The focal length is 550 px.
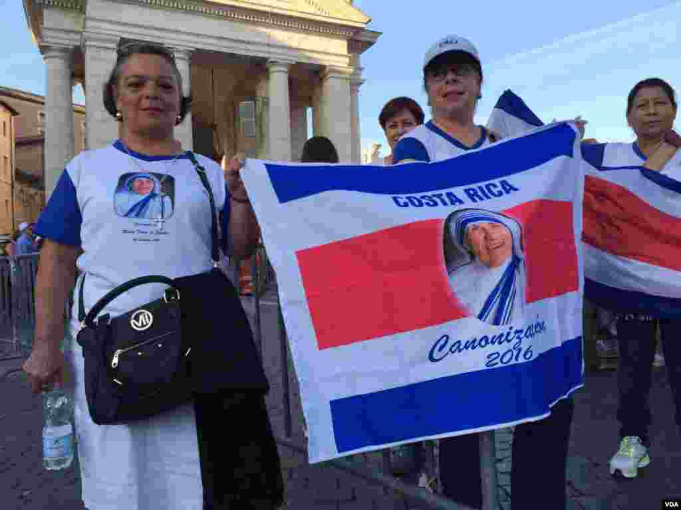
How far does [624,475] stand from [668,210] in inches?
59.5

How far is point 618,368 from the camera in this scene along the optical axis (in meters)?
3.21

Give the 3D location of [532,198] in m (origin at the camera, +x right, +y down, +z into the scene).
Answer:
(0.67, -0.20, 1.91)

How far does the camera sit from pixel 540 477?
6.32ft

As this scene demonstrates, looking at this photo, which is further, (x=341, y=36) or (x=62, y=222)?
(x=341, y=36)

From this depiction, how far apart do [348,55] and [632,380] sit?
28.3 meters

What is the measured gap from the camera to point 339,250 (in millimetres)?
1842

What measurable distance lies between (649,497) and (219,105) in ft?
109

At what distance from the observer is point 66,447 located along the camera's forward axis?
3.63m

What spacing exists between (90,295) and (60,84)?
89.0ft

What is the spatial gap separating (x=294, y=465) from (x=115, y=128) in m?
21.4

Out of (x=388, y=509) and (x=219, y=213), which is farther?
(x=388, y=509)

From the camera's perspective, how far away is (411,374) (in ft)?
5.90

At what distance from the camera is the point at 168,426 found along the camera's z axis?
1809 millimetres

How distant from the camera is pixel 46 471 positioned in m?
3.77

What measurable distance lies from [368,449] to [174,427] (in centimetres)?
64

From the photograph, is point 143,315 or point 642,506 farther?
point 642,506

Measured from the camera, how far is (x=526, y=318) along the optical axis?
1.82 meters

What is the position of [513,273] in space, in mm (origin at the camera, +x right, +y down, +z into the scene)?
(573, 63, 1808)

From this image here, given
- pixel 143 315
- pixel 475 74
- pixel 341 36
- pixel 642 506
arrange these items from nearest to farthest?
1. pixel 143 315
2. pixel 475 74
3. pixel 642 506
4. pixel 341 36

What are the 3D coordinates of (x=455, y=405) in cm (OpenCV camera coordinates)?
(37, 49, 177)

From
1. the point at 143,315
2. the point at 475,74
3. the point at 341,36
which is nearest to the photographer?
the point at 143,315

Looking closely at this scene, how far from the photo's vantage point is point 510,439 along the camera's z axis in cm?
386
